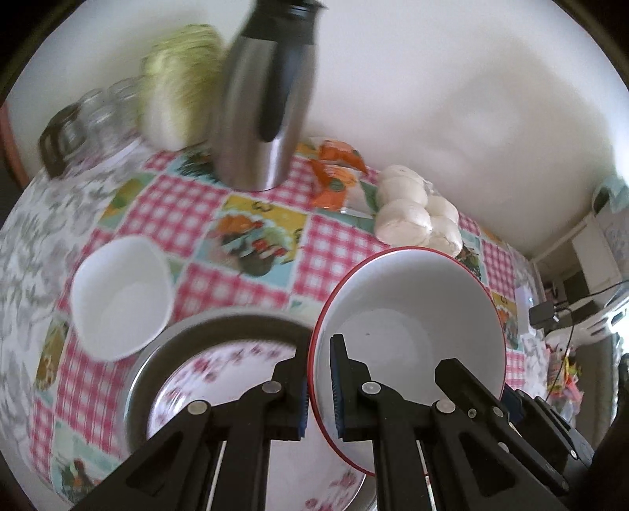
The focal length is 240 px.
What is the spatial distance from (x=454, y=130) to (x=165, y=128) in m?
0.483

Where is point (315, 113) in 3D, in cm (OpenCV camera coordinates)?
(-0.6, -30.1, 37.2)

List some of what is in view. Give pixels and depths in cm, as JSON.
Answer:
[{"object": "floral plate", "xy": [220, 377], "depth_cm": 17.5}]

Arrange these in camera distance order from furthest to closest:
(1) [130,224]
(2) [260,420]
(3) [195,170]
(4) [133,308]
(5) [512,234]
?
(5) [512,234] > (3) [195,170] > (1) [130,224] > (4) [133,308] > (2) [260,420]

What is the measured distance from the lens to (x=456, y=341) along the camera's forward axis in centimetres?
13.3

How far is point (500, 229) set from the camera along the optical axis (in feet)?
1.633

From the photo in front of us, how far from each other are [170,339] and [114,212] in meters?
0.225

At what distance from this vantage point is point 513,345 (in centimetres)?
34.4

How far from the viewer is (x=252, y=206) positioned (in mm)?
303

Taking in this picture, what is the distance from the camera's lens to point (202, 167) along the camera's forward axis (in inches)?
12.18

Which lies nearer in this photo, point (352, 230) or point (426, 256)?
point (426, 256)

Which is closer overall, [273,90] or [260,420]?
[260,420]

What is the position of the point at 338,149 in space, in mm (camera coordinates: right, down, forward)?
(31, -201, 344)

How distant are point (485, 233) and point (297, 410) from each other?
571mm

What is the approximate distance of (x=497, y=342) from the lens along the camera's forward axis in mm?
107

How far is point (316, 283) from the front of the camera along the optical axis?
0.280 m

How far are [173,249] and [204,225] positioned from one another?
1.90 inches

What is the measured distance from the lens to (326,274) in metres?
0.289
